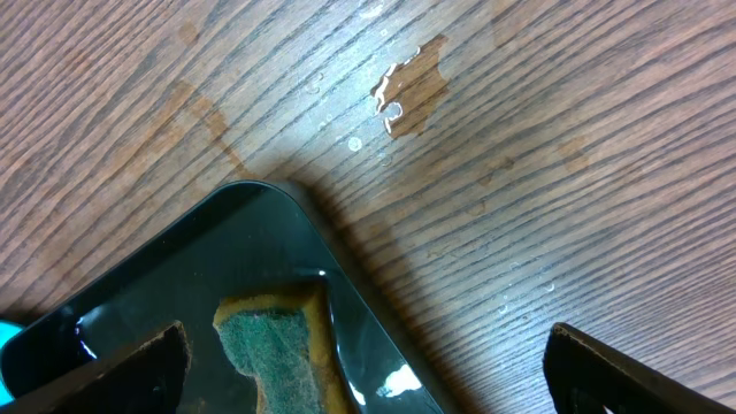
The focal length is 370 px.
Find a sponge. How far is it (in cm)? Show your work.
Position in the image: (270, 352)
Opposite edges: (237, 370), (334, 344)
Size in the image = √((334 - 237)² + (370 - 344)²) = 100 px
Actual size ≈ 5.0 cm
Distance from the camera = focal length × actual size / size in the image = 370 × 5.0 / 100 = 18.5 cm
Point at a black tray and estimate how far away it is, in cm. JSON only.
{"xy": [127, 305], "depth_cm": 21.2}
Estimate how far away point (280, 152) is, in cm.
18.2
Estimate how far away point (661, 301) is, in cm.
17.9
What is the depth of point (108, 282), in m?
0.192
